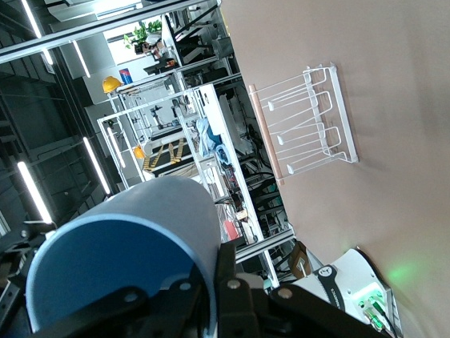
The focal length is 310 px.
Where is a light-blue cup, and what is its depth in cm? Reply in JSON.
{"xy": [143, 238], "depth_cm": 20.4}
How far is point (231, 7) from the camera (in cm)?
121.3
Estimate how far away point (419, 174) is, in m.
0.538
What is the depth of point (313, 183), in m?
1.037
